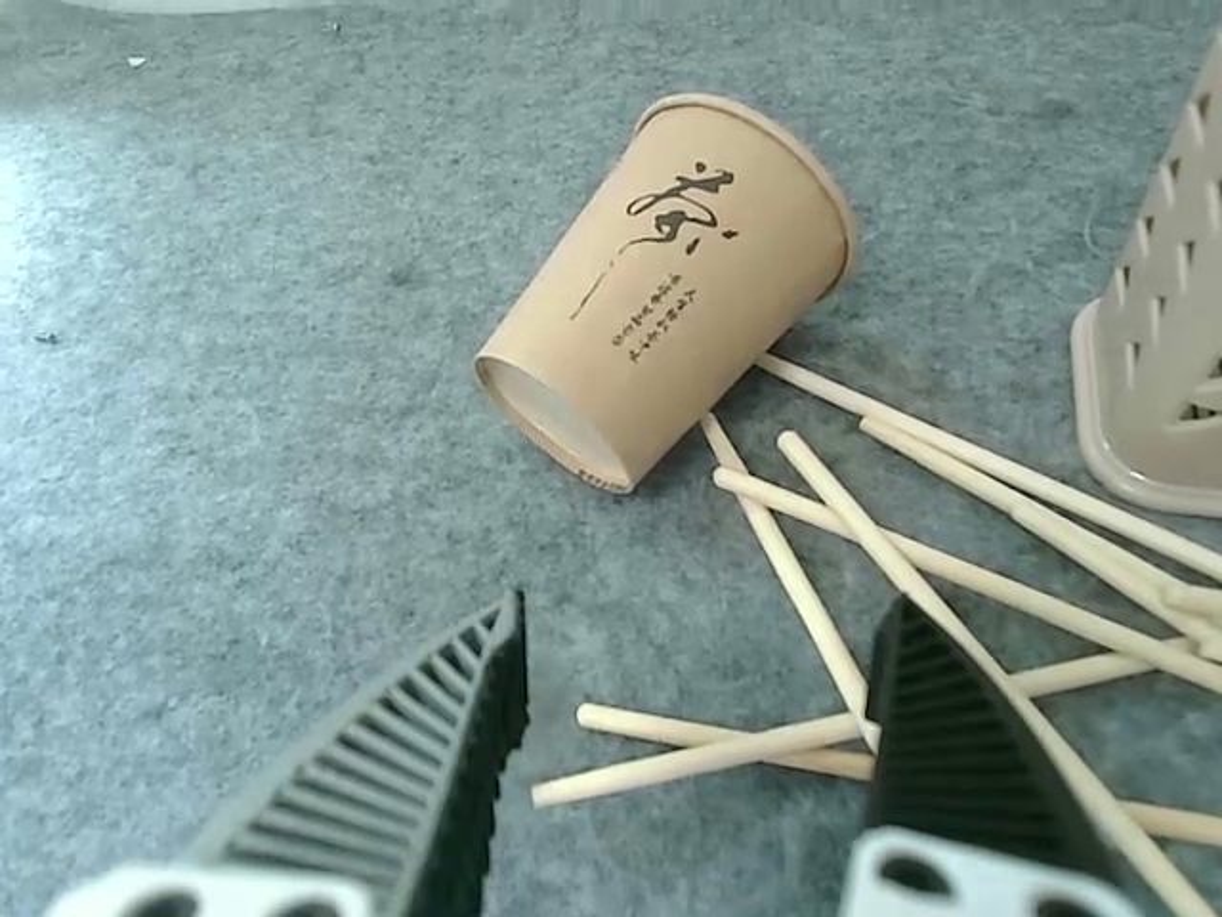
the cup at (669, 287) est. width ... 5.4 centimetres.
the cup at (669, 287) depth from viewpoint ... 18.9 centimetres.
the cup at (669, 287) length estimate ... 9.6 centimetres.
